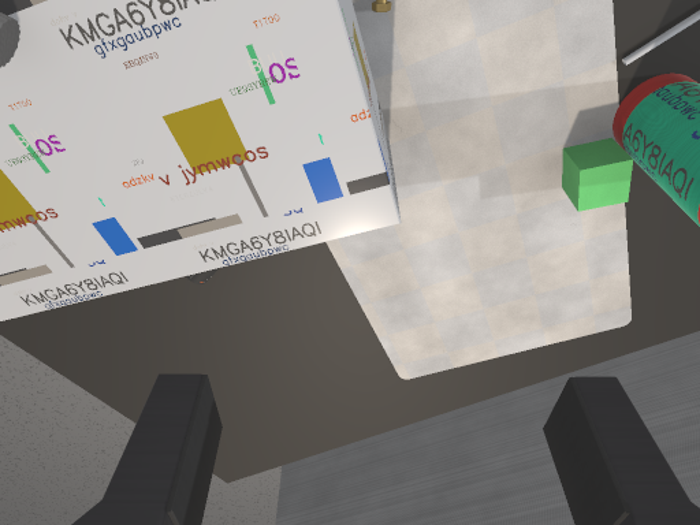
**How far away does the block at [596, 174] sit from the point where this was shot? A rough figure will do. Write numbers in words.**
thirty centimetres

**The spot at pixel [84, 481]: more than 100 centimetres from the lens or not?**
yes

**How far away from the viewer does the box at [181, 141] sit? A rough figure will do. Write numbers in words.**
twenty-two centimetres

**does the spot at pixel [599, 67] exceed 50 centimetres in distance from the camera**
no

